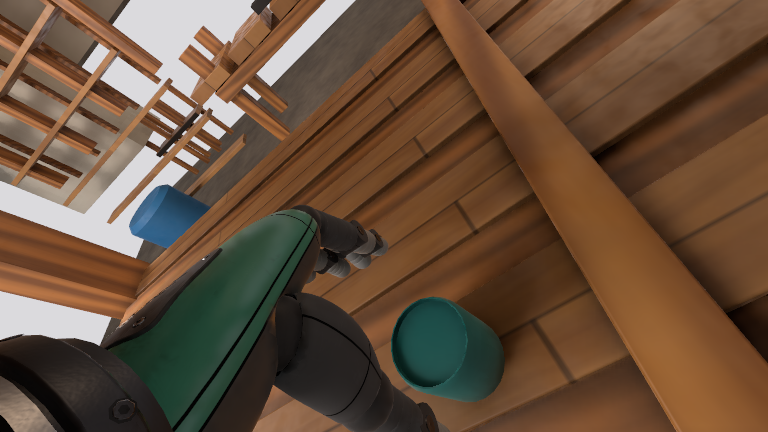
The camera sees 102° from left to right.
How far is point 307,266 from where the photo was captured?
11.4cm

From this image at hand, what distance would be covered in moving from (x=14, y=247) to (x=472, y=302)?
0.946m

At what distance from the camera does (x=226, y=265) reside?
93 millimetres

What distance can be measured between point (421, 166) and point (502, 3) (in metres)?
0.278

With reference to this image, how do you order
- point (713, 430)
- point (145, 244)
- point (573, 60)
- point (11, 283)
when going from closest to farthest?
1. point (713, 430)
2. point (573, 60)
3. point (11, 283)
4. point (145, 244)

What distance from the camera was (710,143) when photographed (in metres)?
0.220

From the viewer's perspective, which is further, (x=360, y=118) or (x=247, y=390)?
(x=360, y=118)

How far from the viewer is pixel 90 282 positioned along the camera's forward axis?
0.737m

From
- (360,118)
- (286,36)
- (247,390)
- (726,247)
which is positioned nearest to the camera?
(247,390)

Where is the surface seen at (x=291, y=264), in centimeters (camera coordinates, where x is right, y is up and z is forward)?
(-3.1, -1.6, 10.5)

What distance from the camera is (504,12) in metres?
0.435

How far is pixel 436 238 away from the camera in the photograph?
0.314 m

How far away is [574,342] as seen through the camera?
20.5 centimetres

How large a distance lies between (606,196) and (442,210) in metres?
0.142

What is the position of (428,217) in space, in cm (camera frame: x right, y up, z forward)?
(4.7, -0.2, 33.4)

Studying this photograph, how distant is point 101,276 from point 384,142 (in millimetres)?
795

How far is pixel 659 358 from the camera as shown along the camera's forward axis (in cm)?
16.7

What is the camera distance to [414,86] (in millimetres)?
482

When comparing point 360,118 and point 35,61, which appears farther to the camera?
point 35,61

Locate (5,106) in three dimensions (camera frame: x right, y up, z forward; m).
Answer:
(-2.391, 0.692, 1.981)

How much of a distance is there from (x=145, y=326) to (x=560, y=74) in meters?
0.395

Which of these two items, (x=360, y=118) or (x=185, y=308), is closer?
(x=185, y=308)

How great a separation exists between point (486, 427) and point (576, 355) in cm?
7.9
